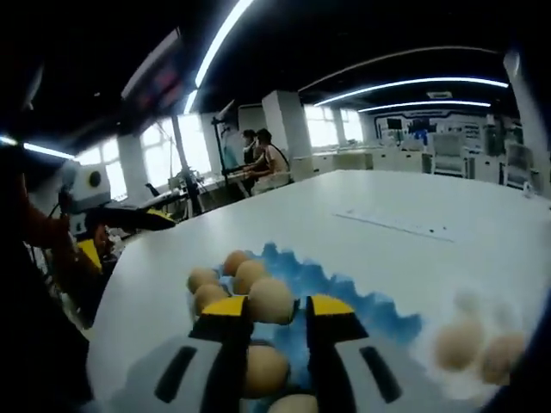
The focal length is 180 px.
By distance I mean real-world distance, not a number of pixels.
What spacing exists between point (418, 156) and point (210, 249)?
8.044 ft

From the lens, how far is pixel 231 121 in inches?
63.64

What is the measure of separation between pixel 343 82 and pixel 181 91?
15.541 feet

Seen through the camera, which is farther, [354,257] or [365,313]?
[354,257]

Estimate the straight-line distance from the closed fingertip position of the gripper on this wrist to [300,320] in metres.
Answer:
0.04

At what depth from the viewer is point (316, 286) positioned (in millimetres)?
183

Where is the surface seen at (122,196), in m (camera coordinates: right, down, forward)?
(-3.658, -0.384, 3.079)

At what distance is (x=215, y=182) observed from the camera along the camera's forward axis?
6.728ft

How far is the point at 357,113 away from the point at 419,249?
273.75 inches

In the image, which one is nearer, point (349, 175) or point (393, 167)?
point (349, 175)

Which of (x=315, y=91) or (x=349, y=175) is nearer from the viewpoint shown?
(x=349, y=175)

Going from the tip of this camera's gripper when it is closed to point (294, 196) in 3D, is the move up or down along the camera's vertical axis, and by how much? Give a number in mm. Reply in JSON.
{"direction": "up", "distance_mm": 114}

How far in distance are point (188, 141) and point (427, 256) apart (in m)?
4.75

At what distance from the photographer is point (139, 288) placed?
249mm

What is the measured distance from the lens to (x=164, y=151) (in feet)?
11.72

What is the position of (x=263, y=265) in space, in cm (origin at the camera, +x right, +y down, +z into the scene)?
(-1.6, 5.6, 18.8)

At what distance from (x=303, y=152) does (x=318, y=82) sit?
1915 millimetres

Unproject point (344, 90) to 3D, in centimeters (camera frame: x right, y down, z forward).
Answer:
(194.2, -355.9, 412.5)

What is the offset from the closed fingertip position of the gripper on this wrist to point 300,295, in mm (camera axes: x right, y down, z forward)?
(11, 26, 36)

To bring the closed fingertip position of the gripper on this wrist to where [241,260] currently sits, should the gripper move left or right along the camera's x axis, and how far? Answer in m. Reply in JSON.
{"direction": "left", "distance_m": 0.056}

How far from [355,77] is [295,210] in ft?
15.43

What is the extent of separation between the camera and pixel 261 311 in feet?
0.44

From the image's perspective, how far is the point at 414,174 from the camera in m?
0.63

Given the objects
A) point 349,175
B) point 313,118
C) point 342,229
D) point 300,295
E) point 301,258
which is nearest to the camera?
point 300,295

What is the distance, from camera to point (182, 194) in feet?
2.49

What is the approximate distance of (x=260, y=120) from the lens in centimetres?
471.6

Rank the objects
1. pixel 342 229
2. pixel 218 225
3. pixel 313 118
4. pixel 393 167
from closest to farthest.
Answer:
pixel 342 229, pixel 218 225, pixel 393 167, pixel 313 118
